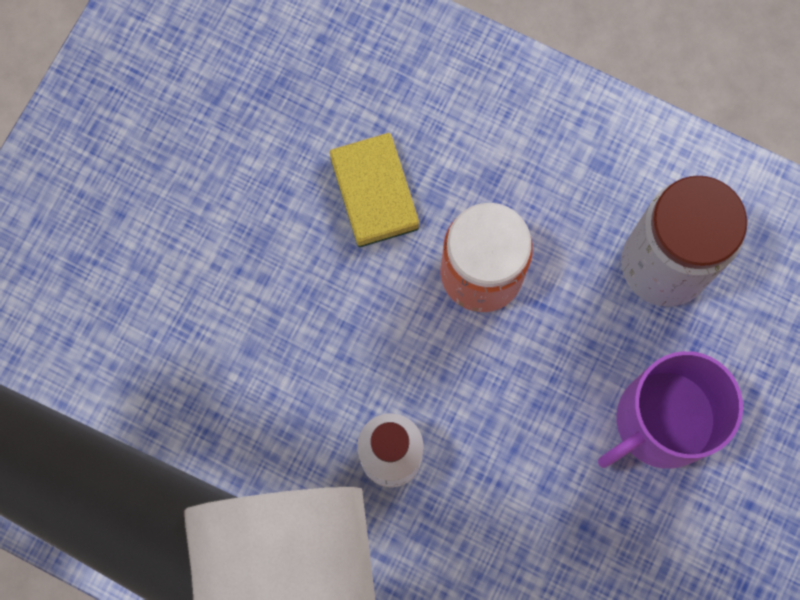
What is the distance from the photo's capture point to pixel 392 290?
1179 mm

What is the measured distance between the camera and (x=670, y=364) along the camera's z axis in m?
1.11

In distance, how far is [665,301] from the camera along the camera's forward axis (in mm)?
1151

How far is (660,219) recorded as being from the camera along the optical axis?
1.04m

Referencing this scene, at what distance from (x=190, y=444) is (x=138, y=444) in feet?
0.15

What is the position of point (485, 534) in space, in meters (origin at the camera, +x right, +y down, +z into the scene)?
(0.072, 0.198, 1.134)

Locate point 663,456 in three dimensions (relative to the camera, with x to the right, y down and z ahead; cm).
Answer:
(21.1, 12.6, 107.7)

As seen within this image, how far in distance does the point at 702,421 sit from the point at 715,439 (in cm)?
3.8

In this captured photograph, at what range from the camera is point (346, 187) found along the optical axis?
117.3cm

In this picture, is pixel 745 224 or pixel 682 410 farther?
pixel 682 410

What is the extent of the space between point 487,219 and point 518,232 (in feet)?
0.09

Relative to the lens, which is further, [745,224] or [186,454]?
[186,454]

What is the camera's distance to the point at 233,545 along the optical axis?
1.514 feet

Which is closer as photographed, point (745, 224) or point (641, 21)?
point (745, 224)

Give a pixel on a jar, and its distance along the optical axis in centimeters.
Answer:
(485, 257), 107.5 centimeters

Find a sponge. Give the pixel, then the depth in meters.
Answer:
(374, 190), 1.173 meters

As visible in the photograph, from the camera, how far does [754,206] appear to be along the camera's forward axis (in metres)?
1.19

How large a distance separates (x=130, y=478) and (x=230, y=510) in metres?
0.07

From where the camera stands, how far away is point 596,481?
1.14 metres
